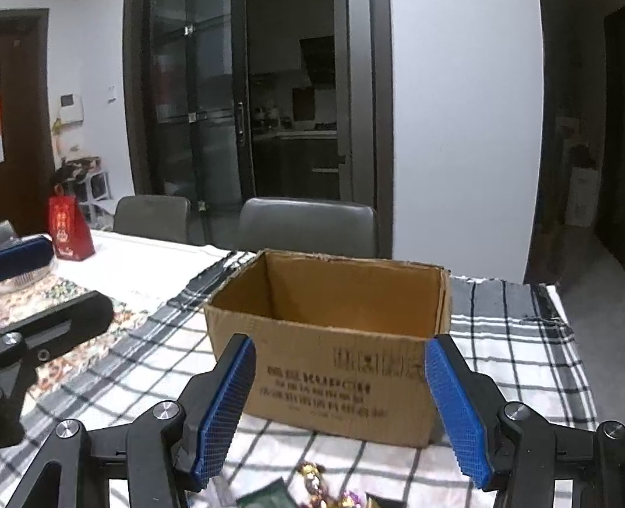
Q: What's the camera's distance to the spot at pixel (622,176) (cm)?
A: 202.9 centimetres
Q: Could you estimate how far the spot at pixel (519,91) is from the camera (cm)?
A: 106.8 centimetres
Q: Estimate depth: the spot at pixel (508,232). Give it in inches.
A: 51.1 inches
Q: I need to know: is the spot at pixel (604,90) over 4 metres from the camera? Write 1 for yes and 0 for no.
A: 0
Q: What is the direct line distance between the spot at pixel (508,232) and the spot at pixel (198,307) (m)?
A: 1.216 metres
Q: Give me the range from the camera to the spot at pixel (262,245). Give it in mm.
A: 878 millimetres
